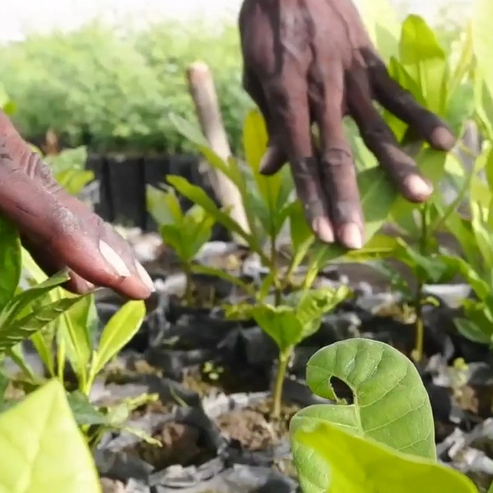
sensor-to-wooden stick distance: 119.1 centimetres
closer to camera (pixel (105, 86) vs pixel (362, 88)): Pixel (362, 88)
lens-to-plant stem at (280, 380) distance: 66.2 centimetres
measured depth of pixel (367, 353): 30.9 centimetres
